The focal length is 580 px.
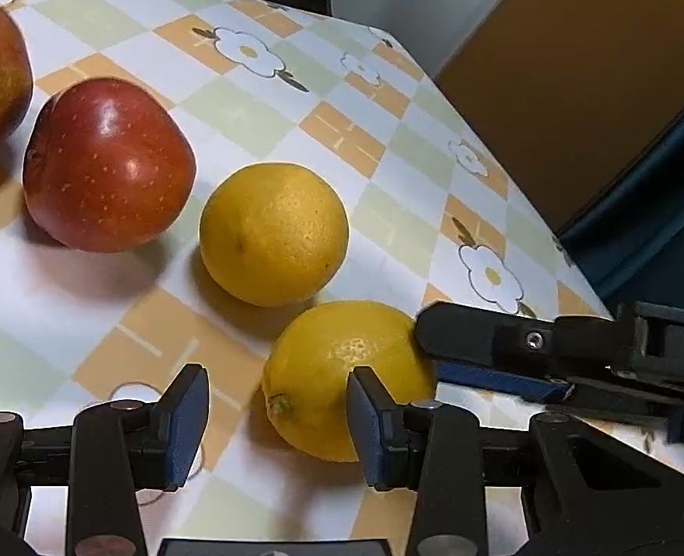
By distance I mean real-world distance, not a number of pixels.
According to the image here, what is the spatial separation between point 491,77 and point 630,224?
31.6cm

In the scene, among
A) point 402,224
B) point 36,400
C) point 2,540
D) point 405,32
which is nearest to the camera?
point 2,540

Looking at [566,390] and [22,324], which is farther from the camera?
[566,390]

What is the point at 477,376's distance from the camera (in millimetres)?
230

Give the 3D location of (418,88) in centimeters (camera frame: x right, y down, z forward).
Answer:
(7.3, -17.2, 51.2)

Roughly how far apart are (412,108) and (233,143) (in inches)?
8.86

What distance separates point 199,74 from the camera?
1.032 feet

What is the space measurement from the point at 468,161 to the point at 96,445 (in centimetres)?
42.7

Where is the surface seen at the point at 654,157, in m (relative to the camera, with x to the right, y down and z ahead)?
(0.476, -0.172, 0.770)

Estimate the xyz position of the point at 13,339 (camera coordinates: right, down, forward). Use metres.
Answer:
(-0.103, 0.021, 0.161)

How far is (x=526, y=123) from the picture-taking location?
83.0cm

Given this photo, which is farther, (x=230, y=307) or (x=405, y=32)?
(x=405, y=32)

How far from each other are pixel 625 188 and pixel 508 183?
0.442 metres

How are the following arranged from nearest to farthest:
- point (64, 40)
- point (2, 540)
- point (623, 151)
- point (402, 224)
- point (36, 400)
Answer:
1. point (2, 540)
2. point (36, 400)
3. point (64, 40)
4. point (402, 224)
5. point (623, 151)

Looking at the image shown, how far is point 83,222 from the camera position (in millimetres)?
165

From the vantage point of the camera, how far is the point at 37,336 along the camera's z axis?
0.168 meters

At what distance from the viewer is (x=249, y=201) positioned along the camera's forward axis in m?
0.199

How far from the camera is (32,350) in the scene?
16.3 cm

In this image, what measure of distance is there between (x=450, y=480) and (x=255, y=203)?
0.138 meters

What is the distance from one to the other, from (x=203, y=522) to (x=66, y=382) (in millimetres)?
61

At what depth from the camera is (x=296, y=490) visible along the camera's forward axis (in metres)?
0.191

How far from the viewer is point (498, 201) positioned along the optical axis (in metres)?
0.449
